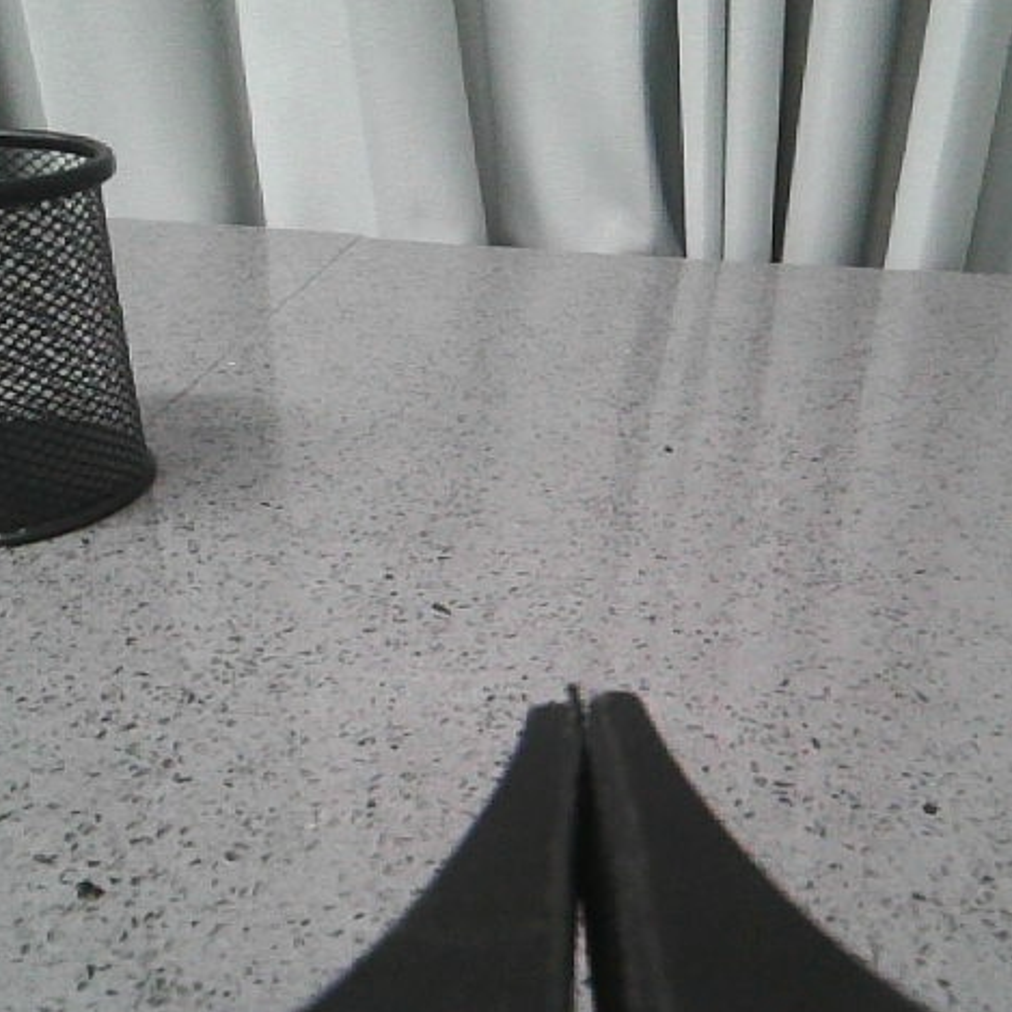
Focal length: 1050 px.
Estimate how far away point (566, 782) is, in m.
0.09
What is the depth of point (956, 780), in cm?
22.3
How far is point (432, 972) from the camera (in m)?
0.07
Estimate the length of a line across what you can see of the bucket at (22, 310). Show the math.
True span ~ 12.3 cm
Opposite edges: (22, 132), (22, 542)
Apparent span = 542 - 132 = 410 px
